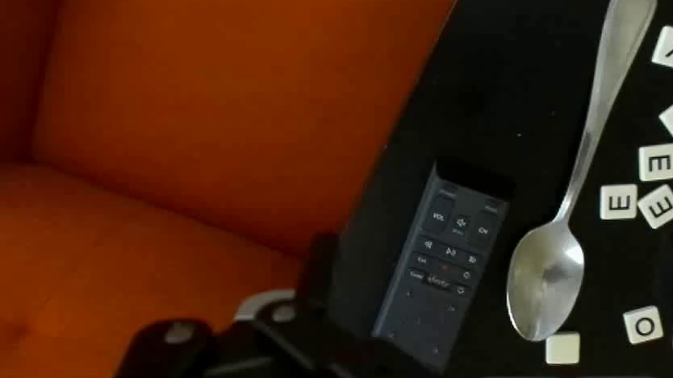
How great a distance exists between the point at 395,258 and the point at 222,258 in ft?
1.53

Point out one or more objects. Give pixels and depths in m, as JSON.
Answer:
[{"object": "white letter tiles", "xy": [657, 162], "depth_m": 0.305}, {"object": "metal spoon", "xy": [548, 276], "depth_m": 0.319}, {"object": "remote", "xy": [442, 265], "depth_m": 0.318}]

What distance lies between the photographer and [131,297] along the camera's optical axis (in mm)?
674

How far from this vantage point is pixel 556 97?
306 mm

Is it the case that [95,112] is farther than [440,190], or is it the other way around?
[95,112]

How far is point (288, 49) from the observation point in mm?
745

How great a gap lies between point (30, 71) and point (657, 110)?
73.7cm

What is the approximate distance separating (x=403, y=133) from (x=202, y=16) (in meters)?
0.51

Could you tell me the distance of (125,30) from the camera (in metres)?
0.77

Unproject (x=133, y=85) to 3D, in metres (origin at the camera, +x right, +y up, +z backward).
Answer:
(-0.258, 0.133, -0.785)

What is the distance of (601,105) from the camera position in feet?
0.99

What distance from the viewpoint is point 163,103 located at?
0.79 m

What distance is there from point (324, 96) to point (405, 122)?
0.44 m

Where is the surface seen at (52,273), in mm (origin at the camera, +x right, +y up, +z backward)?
(-304, -91, -671)

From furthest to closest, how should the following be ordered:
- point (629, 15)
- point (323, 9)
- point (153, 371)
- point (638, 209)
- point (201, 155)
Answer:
1. point (201, 155)
2. point (323, 9)
3. point (638, 209)
4. point (629, 15)
5. point (153, 371)

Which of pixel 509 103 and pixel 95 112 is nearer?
pixel 509 103

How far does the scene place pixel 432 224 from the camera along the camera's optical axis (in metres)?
0.31

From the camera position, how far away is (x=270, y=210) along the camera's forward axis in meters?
0.80
